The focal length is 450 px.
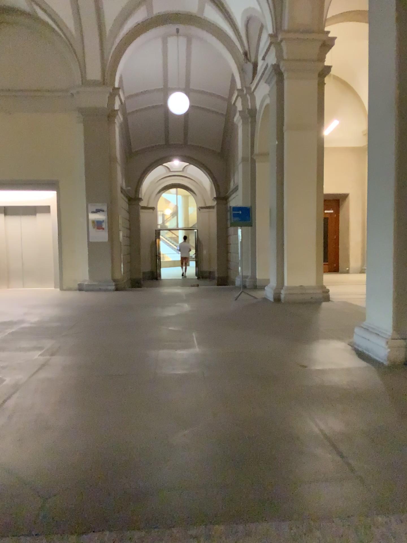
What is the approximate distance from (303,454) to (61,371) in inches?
90.2

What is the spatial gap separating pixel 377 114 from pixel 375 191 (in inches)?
27.3

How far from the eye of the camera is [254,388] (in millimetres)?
3326

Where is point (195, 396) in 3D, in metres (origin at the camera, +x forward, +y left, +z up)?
(3.16, 0.07, -0.89)

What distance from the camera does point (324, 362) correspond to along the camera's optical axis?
3.98 meters

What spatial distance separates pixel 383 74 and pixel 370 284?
1.92 metres

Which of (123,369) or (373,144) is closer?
(123,369)

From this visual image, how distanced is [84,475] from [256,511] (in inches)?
32.9

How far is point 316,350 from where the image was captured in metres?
4.43

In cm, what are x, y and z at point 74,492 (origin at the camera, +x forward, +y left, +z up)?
(198, 57, -98)

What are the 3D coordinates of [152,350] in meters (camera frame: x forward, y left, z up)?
(4.52, 0.52, -0.80)

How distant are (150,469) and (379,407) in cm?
159

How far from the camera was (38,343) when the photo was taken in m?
4.76

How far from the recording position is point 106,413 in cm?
288

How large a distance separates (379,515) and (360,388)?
1577mm

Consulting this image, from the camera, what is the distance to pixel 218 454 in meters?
2.31

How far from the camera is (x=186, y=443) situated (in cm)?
243

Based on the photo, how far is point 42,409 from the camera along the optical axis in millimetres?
2969

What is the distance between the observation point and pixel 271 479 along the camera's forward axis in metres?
2.06
